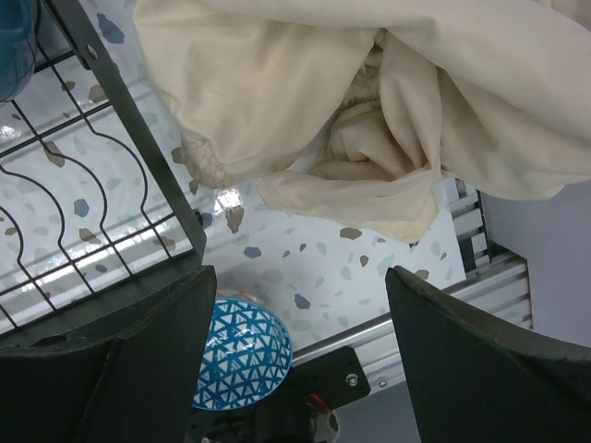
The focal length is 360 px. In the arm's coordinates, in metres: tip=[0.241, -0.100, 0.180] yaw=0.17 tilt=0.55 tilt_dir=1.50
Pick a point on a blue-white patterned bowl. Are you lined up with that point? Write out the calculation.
Blue-white patterned bowl: at (247, 355)
Going straight down, the gripper lands at: (280, 209)
Error right in the image ≈ -0.031 m
Error up in the image ≈ -0.169 m
Image right, in the arm's axes = (cos(yaw), sin(yaw)) = (cos(0.17), sin(0.17)) = (0.986, 0.169)
Image up, in the arm's axes = (-sin(yaw), cos(yaw)) = (-0.169, 0.986)
Move = error right * image right + error up * image up = -0.031 * (0.986, 0.169) + (-0.169) * (-0.169, 0.986) = (-0.002, -0.172) m
Target = tip + move = (0.241, -0.100) + (-0.002, -0.172) = (0.239, -0.272) m
Length of the move = sqrt((-0.002)^2 + (-0.172)^2) = 0.172 m
Lined up (within 0.02 m)? 0.172 >= 0.02, so no
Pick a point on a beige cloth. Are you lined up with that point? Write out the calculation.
Beige cloth: at (481, 82)
Going straight down, the gripper lands at: (280, 209)
Error right in the image ≈ 0.087 m
Error up in the image ≈ 0.073 m
Image right, in the arm's axes = (cos(yaw), sin(yaw)) = (cos(0.17), sin(0.17)) = (0.986, 0.169)
Image up, in the arm's axes = (-sin(yaw), cos(yaw)) = (-0.169, 0.986)
Move = error right * image right + error up * image up = 0.087 * (0.986, 0.169) + 0.073 * (-0.169, 0.986) = (0.073, 0.087) m
Target = tip + move = (0.241, -0.100) + (0.073, 0.087) = (0.314, -0.013) m
Length of the move = sqrt(0.073^2 + 0.087^2) = 0.114 m
Lined up (within 0.02 m)? 0.114 >= 0.02, so no
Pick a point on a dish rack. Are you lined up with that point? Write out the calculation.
Dish rack: at (31, 297)
Going straight down, the gripper lands at: (280, 209)
Error right in the image ≈ -0.218 m
Error up in the image ≈ -0.098 m
Image right, in the arm's axes = (cos(yaw), sin(yaw)) = (cos(0.17), sin(0.17)) = (0.986, 0.169)
Image up, in the arm's axes = (-sin(yaw), cos(yaw)) = (-0.169, 0.986)
Move = error right * image right + error up * image up = -0.218 * (0.986, 0.169) + (-0.098) * (-0.169, 0.986) = (-0.198, -0.133) m
Target = tip + move = (0.241, -0.100) + (-0.198, -0.133) = (0.043, -0.233) m
Length of the move = sqrt((-0.198)^2 + (-0.133)^2) = 0.239 m
Lined up (within 0.02 m)? 0.239 >= 0.02, so no
